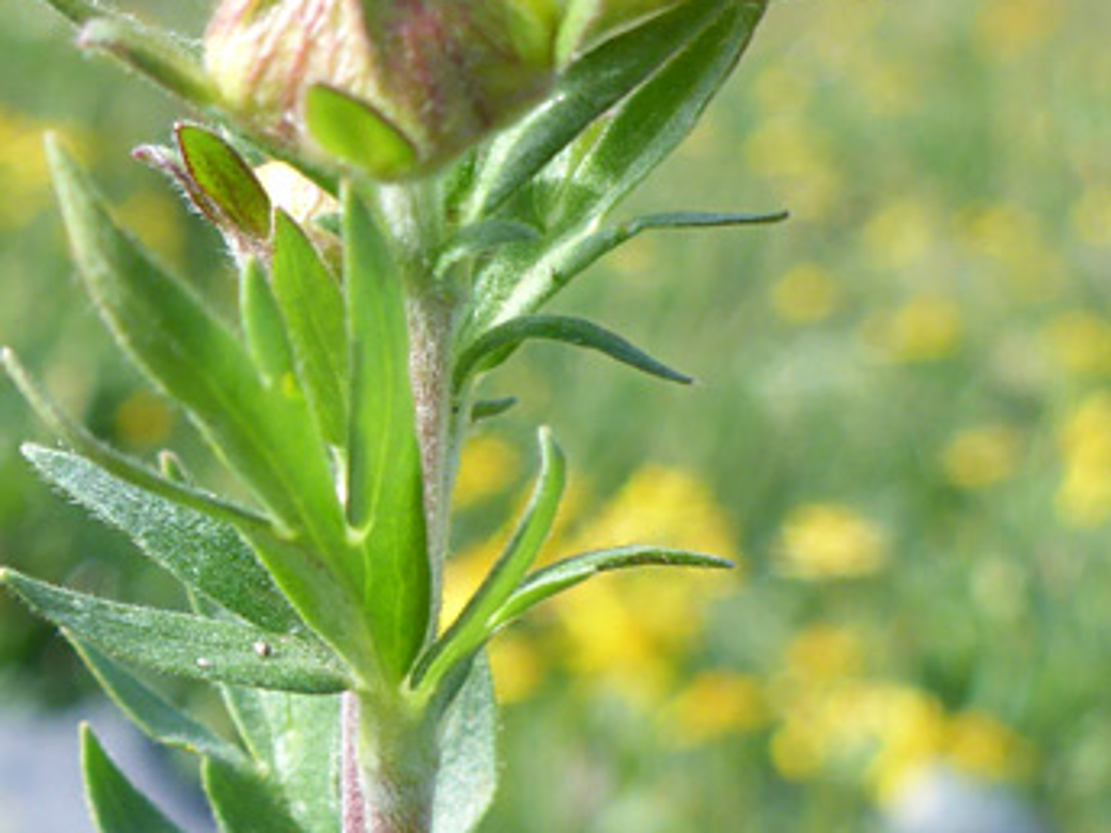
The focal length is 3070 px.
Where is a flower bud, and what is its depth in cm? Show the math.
Location: (382, 27)
Opposite edges: (205, 40), (557, 14)
Span in pixels = sqrt((557 - 205)^2 + (40 - 14)^2) = 353 px
Actual span ≈ 1.0 cm
Depth = focal length * actual span / span in pixels = 3070 * 1.0 / 353 = 8.7 cm
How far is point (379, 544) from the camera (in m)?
0.092
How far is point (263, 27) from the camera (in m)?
0.089
